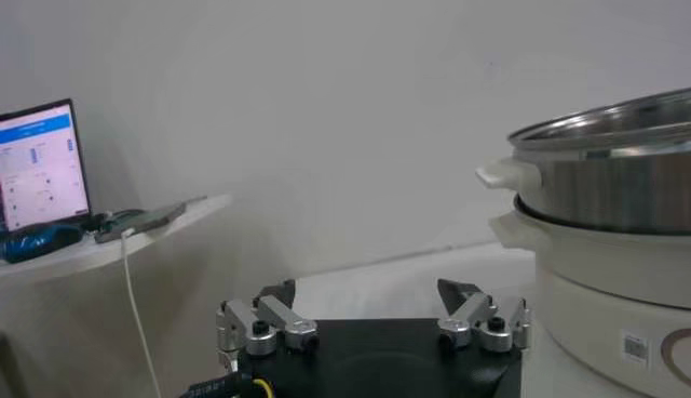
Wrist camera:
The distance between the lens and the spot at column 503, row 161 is fourteen inches.
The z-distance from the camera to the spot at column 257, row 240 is thirty inches.
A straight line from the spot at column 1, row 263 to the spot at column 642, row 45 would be thirty-nine inches long.
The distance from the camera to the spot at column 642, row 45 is twenty-three inches.
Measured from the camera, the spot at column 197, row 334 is thirty-three inches away.
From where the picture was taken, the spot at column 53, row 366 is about thirty-six inches away.
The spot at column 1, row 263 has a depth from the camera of seventeen inches.
